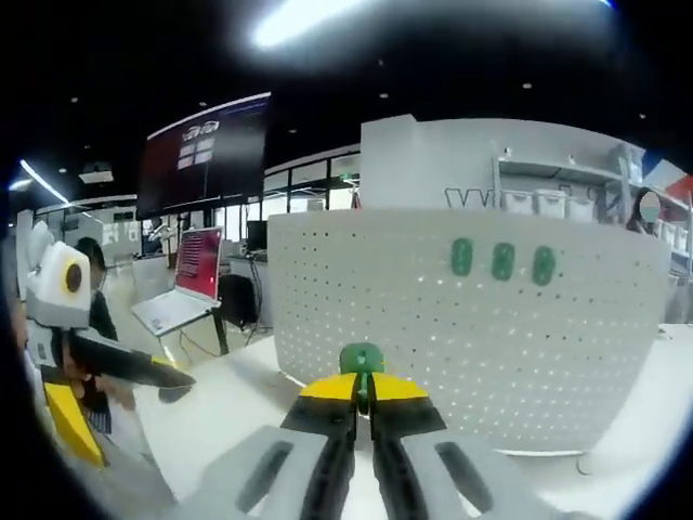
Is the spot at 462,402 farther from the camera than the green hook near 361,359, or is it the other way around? spot at 462,402
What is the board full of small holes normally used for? It is normally used for hanging tools or other items on hooks or pegs.
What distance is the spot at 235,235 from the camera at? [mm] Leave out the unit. 5230
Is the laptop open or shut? The laptop is open.
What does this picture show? A gripper with black and yellow fingers is at a green object in front of a white perforated board, in a bright room with a laptop, a large wall screen and shelves.
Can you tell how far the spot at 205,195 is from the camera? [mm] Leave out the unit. 554
